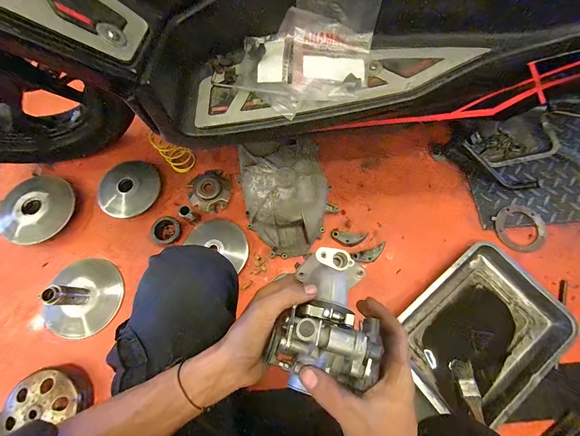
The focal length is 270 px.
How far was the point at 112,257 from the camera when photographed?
0.68 meters

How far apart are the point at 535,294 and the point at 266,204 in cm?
63.7

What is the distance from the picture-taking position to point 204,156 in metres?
0.74

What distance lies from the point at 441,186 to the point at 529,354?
1.349 feet

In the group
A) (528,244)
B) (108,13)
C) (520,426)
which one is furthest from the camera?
(528,244)

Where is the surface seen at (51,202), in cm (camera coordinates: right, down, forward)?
(-60.9, -3.9, 67.8)

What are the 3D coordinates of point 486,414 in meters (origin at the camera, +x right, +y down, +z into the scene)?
(0.387, 0.387, 0.523)

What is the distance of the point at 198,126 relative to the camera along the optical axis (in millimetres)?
362

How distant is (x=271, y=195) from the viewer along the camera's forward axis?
60.9 centimetres

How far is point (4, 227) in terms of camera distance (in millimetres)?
694

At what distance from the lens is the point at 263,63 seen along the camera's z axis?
363mm

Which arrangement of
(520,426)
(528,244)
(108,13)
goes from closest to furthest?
(108,13), (520,426), (528,244)

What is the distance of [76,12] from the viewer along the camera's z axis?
232mm

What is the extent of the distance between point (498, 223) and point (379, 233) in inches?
11.68

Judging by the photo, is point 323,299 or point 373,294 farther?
point 373,294

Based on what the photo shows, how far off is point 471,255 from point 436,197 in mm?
172

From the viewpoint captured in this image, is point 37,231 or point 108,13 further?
point 37,231

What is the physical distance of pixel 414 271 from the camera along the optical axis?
2.094ft

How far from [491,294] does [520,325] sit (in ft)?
0.27

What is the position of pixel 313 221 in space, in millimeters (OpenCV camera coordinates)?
(56, 9, 636)

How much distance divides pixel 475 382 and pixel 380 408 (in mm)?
482

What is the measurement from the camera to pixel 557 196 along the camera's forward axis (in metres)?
0.69

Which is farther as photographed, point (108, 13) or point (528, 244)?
point (528, 244)
